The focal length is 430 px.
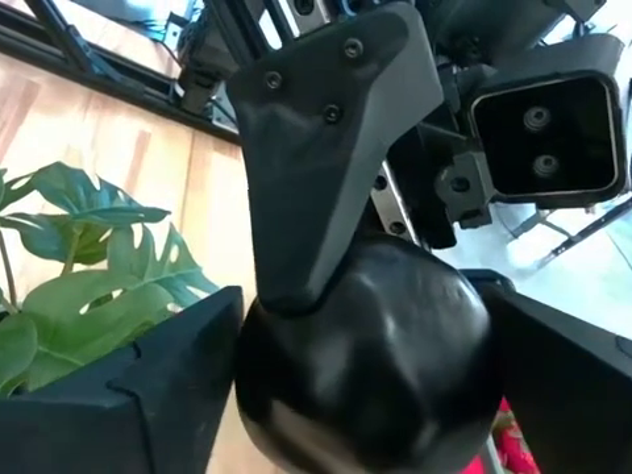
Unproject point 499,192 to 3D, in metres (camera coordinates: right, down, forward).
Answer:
(0.071, -0.017, 0.162)

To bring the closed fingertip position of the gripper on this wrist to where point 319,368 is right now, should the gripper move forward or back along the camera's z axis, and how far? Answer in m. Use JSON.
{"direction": "back", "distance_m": 0.028}

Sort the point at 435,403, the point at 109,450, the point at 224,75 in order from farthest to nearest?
the point at 224,75 → the point at 435,403 → the point at 109,450

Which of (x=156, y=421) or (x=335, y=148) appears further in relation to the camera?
(x=335, y=148)

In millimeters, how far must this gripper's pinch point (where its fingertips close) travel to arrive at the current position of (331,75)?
61

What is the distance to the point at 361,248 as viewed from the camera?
0.092 meters

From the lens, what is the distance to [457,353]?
83 mm

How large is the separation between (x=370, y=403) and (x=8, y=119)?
55.0cm

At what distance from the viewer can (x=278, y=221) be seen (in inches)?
3.64

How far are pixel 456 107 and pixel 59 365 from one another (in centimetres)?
18.2

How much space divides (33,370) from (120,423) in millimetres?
148

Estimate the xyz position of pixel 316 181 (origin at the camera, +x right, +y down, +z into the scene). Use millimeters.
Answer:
(0, -12, 95)

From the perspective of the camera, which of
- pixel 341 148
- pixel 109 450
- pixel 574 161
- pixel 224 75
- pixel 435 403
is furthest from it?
pixel 224 75

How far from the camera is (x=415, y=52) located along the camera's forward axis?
0.349 ft

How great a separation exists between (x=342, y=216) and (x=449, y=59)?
0.140 m

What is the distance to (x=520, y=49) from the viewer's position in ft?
0.599

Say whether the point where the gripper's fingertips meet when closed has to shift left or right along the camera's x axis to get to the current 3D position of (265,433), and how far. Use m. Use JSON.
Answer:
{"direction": "left", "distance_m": 0.025}

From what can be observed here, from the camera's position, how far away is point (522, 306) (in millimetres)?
89

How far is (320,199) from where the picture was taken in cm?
9.1

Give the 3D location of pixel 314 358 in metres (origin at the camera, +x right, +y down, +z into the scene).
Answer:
(0.000, 0.023, 0.081)

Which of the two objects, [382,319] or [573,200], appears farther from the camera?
[573,200]

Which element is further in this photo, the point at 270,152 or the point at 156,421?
the point at 270,152

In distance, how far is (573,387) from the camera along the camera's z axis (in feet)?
0.234

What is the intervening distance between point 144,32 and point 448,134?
71.6 cm

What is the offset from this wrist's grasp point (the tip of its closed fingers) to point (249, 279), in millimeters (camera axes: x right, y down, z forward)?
(-94, 34, 414)

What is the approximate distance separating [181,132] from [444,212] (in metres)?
0.539

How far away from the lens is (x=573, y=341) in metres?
0.072
